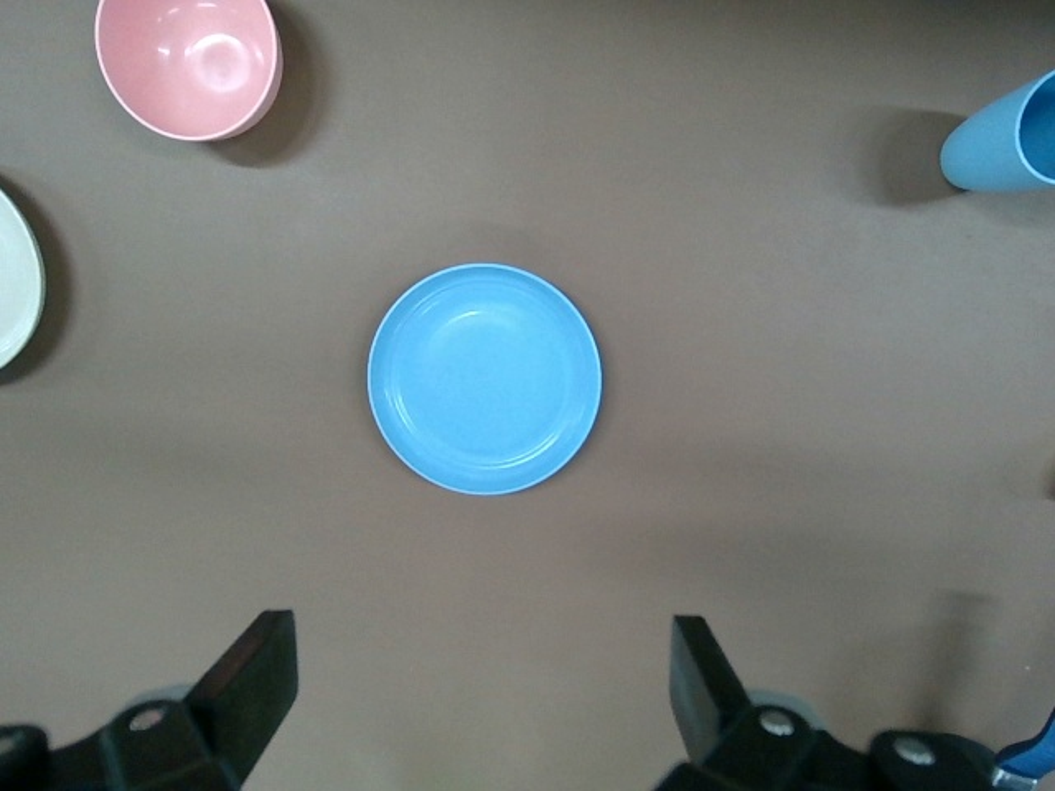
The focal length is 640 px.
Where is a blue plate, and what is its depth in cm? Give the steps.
Pixel: (485, 361)
Endpoints: (368, 379), (600, 379)
Apparent size = 600 - 368 = 232 px
True size ~ 19.9 cm
Depth = focal length * true size / apparent size = 640 * 19.9 / 232 = 54.9 cm
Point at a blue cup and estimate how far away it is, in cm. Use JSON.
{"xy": [1001, 149], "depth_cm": 45.1}
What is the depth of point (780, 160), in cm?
52.8
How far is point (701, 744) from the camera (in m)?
0.120
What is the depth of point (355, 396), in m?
0.571
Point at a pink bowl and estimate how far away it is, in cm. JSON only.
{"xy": [192, 66], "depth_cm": 51.5}
